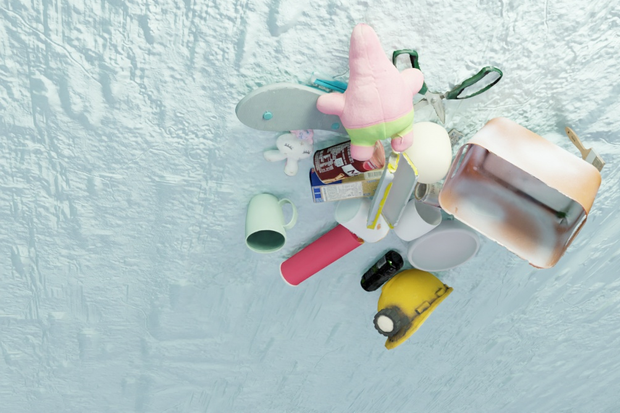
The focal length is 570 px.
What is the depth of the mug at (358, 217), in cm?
123.5
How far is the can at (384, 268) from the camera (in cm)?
144.7
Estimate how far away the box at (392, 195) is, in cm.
110.0
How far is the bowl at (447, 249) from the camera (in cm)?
137.4
